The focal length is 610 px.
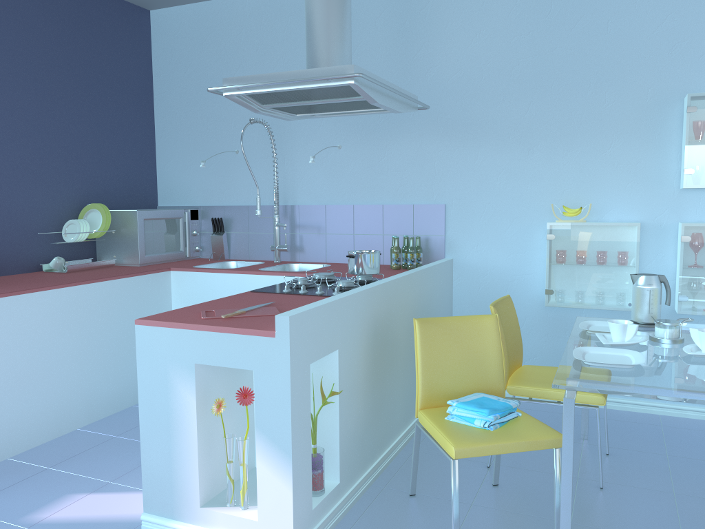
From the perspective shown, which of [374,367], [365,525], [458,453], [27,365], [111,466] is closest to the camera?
[458,453]

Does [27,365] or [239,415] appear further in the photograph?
[27,365]

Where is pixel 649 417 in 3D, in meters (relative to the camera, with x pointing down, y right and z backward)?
(0.80, 1.56, -3.20)

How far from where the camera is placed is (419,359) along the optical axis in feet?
7.45

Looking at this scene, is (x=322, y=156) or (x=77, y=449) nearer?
(x=77, y=449)

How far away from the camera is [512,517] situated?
2.21 metres

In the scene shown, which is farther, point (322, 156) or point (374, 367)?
point (322, 156)

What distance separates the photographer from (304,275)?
335 cm

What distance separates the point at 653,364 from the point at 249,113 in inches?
117

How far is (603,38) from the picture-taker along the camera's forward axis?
3.19 metres

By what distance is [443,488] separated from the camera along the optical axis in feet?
8.00

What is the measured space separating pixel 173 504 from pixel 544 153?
2.54m

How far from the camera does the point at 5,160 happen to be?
11.0 ft

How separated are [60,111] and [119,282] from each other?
1.17 metres

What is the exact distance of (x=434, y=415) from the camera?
7.19 ft

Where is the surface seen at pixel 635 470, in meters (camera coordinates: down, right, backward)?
(0.87, 1.20, -2.59)

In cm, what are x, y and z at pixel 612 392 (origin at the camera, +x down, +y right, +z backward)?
(37, 75, -176)

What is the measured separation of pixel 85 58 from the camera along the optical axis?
3819 mm

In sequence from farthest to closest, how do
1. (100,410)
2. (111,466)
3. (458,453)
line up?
(100,410) > (111,466) > (458,453)

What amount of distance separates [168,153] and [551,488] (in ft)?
10.9

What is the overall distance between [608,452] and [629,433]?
1.08 ft

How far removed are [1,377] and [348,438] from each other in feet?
5.30

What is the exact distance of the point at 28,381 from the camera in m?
2.84
